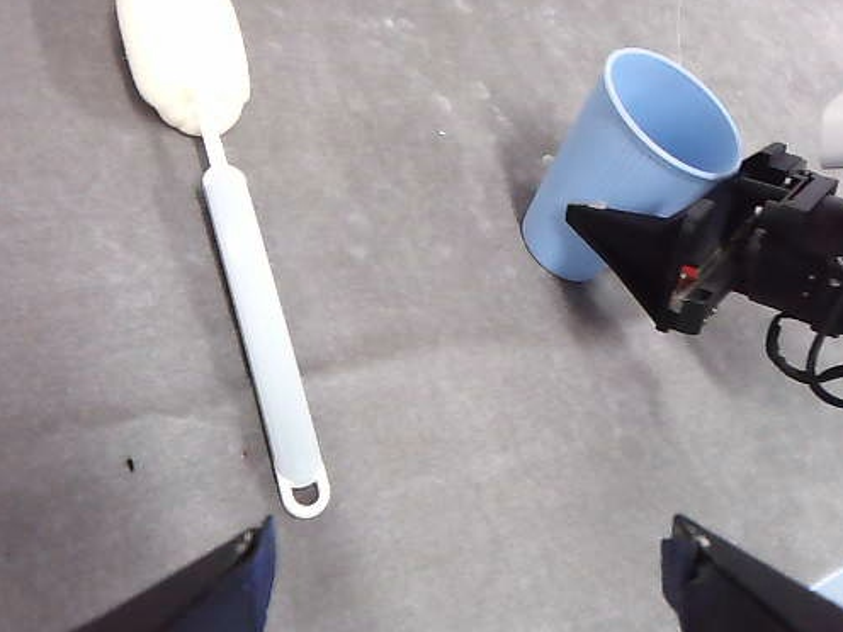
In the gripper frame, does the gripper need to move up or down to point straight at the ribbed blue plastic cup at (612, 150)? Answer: Up
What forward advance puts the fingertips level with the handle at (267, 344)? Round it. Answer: 20 cm
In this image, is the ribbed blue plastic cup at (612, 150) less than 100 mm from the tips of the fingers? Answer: No
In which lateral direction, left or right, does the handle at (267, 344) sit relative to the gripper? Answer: Left
